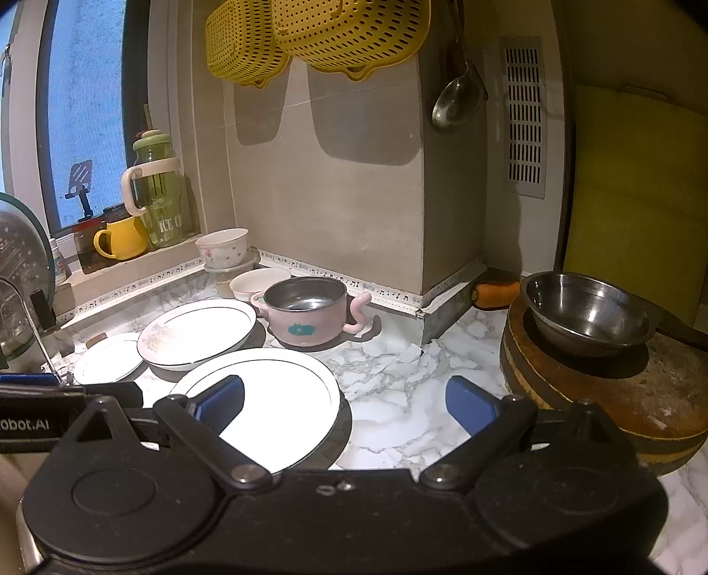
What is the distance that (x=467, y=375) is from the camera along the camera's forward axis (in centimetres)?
39.1

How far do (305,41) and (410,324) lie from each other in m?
0.393

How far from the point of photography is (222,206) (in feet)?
2.194

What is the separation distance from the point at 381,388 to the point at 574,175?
1.688 ft

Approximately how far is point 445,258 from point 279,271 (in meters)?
0.301

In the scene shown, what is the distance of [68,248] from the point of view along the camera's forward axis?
492 mm

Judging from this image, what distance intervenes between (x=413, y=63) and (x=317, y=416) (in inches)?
16.18

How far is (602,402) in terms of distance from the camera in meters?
0.235

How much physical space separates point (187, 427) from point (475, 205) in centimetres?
54.0

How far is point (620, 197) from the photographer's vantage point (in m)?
0.421

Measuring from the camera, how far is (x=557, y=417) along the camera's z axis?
78 millimetres

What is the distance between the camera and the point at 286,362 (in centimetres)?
39.7

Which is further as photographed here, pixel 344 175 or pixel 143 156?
pixel 143 156

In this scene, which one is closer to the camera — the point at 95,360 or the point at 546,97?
the point at 546,97

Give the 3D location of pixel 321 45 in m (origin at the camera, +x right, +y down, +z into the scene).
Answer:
(-0.031, -0.295, 0.298)

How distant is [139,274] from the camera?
56.8 cm

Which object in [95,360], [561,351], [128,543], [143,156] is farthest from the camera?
[143,156]

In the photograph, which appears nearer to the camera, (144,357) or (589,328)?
(589,328)

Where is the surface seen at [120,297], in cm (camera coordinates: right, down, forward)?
(-44.7, -0.4, 54.0)

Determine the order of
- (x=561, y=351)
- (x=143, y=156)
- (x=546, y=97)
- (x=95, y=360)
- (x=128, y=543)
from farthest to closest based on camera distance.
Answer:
(x=143, y=156) → (x=95, y=360) → (x=546, y=97) → (x=561, y=351) → (x=128, y=543)

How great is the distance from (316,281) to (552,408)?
1.258 feet

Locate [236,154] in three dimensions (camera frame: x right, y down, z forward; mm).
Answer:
(-231, -303, 611)

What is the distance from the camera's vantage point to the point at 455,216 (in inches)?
18.07
